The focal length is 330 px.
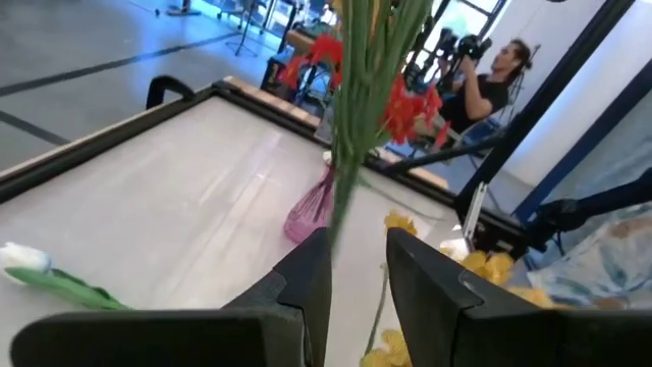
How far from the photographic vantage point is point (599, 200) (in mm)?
932

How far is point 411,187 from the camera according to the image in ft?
2.995

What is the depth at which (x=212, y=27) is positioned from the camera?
3.890 m

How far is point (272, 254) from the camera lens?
510mm

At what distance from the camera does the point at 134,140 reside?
0.576 meters

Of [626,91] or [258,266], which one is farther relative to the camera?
[626,91]

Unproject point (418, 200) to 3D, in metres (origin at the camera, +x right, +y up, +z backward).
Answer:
(0.236, -0.036, -0.878)

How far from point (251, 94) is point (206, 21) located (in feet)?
12.278

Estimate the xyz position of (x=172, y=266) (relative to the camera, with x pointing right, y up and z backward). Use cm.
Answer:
(-20.0, -10.2, -41.8)

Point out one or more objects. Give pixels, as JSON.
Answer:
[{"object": "person", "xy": [499, 82]}]

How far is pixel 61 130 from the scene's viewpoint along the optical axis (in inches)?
62.76

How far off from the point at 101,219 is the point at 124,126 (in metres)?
0.217

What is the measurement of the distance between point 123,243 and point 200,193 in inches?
5.99

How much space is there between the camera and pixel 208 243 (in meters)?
0.473

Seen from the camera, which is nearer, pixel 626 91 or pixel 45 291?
pixel 45 291

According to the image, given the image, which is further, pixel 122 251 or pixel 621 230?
pixel 621 230

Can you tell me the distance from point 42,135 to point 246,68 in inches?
82.24

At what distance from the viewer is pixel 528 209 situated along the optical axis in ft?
10.895
